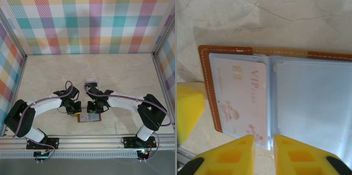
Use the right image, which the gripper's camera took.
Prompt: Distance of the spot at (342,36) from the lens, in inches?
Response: It's 3.6 in away.

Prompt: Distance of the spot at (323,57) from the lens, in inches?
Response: It's 3.7 in away.

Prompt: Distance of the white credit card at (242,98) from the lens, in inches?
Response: It's 5.1 in away.

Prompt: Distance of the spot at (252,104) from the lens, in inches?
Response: It's 5.0 in away.

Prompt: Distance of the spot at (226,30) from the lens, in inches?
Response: It's 4.8 in away.

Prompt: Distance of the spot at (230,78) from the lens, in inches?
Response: It's 5.0 in away.

